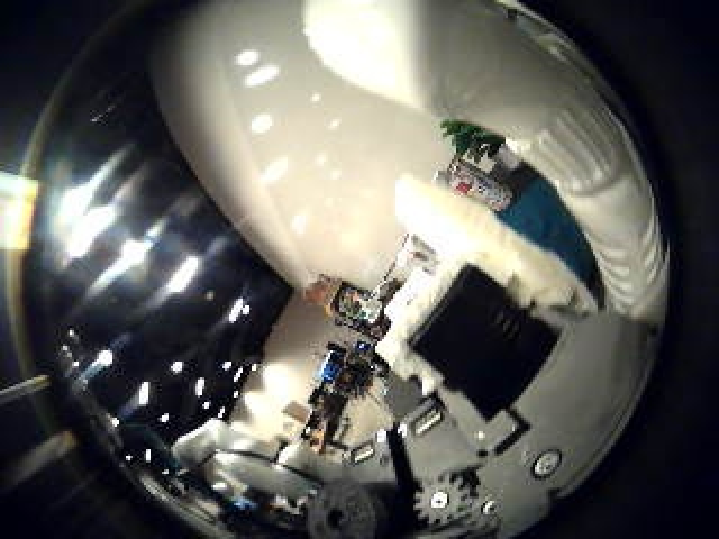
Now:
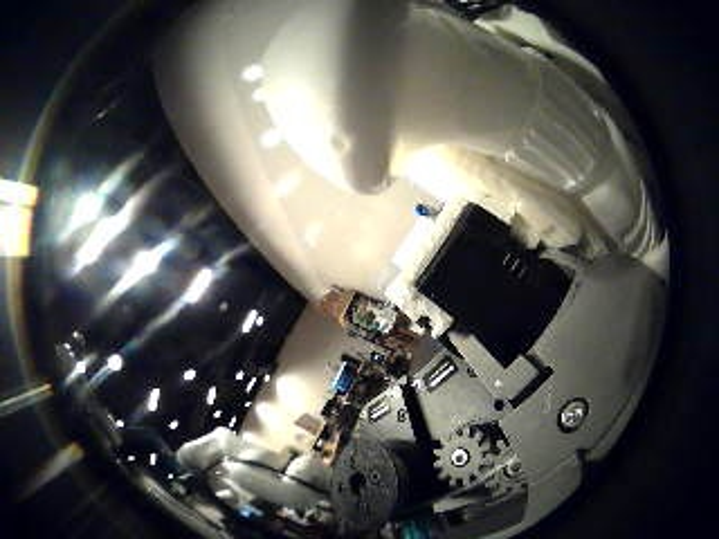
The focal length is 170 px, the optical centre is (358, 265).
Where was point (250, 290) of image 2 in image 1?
[236, 279]
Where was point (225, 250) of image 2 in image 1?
[211, 238]
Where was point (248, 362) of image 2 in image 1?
[235, 352]
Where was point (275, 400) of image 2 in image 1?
[262, 389]
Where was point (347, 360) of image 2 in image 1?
[333, 349]
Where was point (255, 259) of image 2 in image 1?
[240, 247]
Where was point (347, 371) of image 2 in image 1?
[333, 360]
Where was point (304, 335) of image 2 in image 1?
[290, 324]
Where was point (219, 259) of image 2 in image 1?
[204, 248]
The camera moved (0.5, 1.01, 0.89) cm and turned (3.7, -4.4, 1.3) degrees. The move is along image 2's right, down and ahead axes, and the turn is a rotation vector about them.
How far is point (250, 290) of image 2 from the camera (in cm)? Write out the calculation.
Same point in image 1: (236, 279)
Lens distortion: too large to triangulate
Depth ~ 388.8 cm
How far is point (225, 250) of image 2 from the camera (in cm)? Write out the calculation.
Same point in image 1: (211, 238)
Lens distortion: too large to triangulate
Depth ~ 300.6 cm
